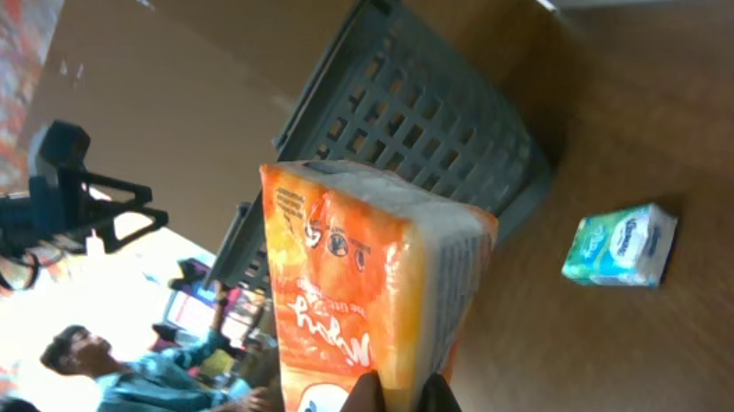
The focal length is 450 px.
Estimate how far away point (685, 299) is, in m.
0.288
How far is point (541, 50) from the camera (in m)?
0.796
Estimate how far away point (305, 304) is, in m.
0.112
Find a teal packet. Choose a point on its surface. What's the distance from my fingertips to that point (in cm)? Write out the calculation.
Where the fingertips would meet: at (396, 398), depth ~ 9.5 cm
Teal packet: at (621, 242), depth ~ 32.4 cm
Ahead = object depth - fingertip depth = 32.4 - 9.5 = 22.9 cm
Right of the fingertips ~ 16.2 cm
Down from the fingertips ~ -2.7 cm
Straight-line distance = sqrt(ahead**2 + right**2 + down**2) = sqrt(22.9**2 + 16.2**2 + (-2.7)**2) = 28.2 cm
